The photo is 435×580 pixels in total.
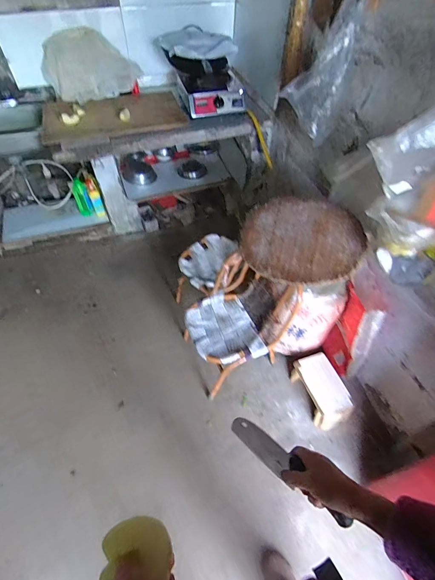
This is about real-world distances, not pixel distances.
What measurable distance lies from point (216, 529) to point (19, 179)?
2.141 meters

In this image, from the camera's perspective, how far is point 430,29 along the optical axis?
78.7 centimetres

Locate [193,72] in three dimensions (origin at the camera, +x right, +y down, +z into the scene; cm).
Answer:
(-11.2, -102.9, 151.3)

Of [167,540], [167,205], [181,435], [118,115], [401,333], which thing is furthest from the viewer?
[167,205]

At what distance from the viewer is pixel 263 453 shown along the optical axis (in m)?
0.582

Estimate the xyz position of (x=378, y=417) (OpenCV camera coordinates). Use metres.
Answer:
(0.671, 0.533, 1.330)

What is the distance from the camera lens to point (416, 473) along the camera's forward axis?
0.834 meters

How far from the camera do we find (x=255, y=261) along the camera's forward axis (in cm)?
102.9

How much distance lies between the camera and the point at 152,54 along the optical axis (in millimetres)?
1852

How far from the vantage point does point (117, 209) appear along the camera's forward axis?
6.132ft

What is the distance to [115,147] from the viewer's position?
1.446 meters

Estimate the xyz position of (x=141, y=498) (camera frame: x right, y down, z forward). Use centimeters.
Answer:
(-28.2, 77.3, 118.7)

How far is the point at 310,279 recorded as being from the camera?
966 mm

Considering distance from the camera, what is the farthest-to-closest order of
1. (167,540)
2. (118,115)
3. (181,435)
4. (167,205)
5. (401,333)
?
(167,205)
(118,115)
(181,435)
(401,333)
(167,540)

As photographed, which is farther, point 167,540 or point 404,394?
point 404,394

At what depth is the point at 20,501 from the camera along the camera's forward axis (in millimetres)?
1172

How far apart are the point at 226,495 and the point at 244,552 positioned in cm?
17.5

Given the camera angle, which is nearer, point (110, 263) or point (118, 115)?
point (118, 115)

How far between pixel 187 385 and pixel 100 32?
5.767 feet

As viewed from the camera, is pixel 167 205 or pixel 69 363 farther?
pixel 167 205

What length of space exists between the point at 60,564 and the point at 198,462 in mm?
547

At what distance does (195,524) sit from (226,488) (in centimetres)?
15.5

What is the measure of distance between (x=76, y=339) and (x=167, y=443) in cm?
68.7
